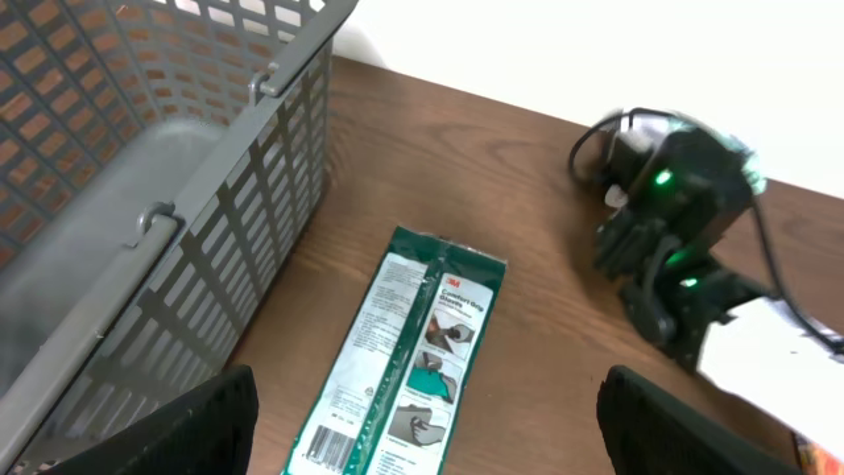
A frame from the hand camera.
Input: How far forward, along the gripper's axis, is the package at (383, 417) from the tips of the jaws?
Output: About 22.0 centimeters
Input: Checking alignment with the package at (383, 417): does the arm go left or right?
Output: Left
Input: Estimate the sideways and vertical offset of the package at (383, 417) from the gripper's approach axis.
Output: Left by 4.0 centimeters; down by 26.1 centimeters
